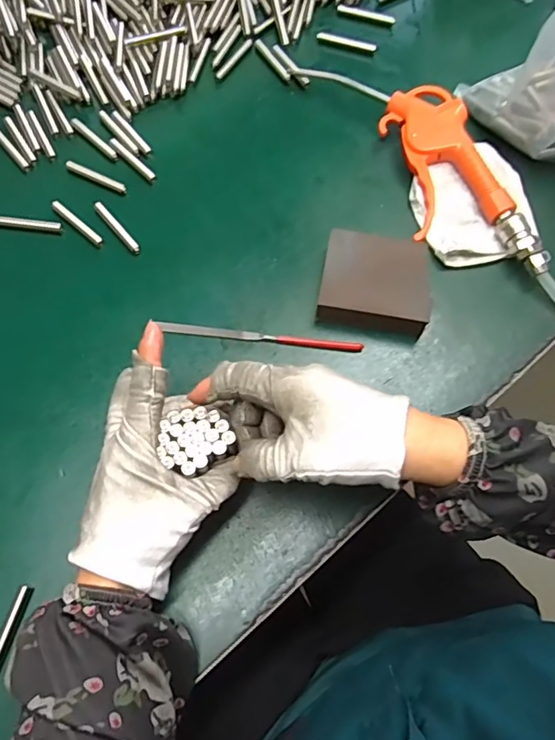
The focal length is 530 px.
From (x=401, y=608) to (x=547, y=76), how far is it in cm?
48.6

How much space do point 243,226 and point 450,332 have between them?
0.189 metres

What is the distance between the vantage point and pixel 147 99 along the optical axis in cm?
48.3

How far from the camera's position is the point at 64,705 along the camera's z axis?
0.828 feet

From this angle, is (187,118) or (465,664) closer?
(465,664)

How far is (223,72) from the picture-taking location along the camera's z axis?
1.642 ft

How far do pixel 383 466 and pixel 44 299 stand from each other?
29.7cm

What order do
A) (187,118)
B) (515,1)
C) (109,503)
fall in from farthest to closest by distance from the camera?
(515,1)
(187,118)
(109,503)

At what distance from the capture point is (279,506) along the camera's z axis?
0.353 m

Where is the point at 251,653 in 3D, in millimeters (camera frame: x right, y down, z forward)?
(-25, 272, 503)

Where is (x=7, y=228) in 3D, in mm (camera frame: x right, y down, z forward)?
(-222, -116, 432)

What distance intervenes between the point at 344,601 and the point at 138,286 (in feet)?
1.187

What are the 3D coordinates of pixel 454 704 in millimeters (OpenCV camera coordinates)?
(82, 155, 243)

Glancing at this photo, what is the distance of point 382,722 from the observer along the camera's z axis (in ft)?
0.863

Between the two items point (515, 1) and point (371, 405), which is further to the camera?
point (515, 1)

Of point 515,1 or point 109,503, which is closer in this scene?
point 109,503

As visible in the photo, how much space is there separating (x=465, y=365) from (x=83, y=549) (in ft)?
0.941

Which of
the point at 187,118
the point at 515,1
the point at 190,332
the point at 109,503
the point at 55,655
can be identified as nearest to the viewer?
the point at 55,655

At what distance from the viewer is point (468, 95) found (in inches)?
19.05

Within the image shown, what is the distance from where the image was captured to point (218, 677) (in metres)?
0.486

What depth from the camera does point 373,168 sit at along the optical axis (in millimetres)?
462

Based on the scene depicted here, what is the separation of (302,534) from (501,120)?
0.373m

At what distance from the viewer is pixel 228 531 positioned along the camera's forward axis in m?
0.346
